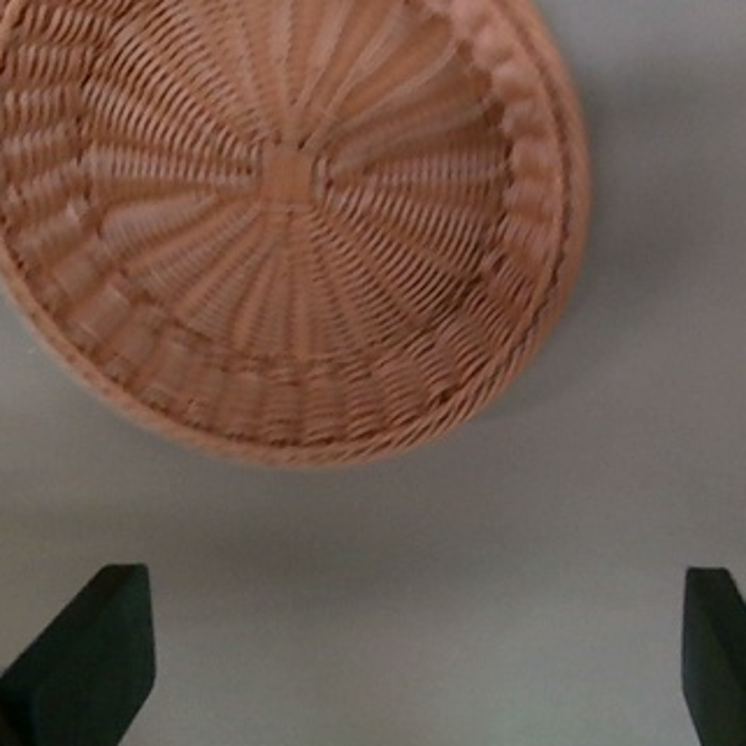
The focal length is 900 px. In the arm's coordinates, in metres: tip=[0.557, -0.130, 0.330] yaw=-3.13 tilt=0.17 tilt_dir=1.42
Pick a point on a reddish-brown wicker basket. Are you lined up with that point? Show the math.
Reddish-brown wicker basket: at (273, 149)
Where the gripper would land: (481, 190)
Gap right in the picture ≈ -0.105 m
Gap up in the picture ≈ 0.021 m
Picture right, in the arm's axes = (cos(yaw), sin(yaw)) = (cos(-3.13), sin(-3.13)) = (-1.000, -0.012)
Picture up, in the arm's axes = (-sin(yaw), cos(yaw)) = (0.012, -1.000)
Move = gap right * picture right + gap up * picture up = -0.105 * (-1.000, -0.012) + 0.021 * (0.012, -1.000) = (0.105, -0.020) m
Goal = tip + move = (0.557, -0.130) + (0.105, -0.020) = (0.662, -0.150) m
Distance to move = sqrt(0.105^2 + (-0.020)^2) = 0.107 m
Lined up (within 0.02 m)? 0.107 >= 0.02, so no
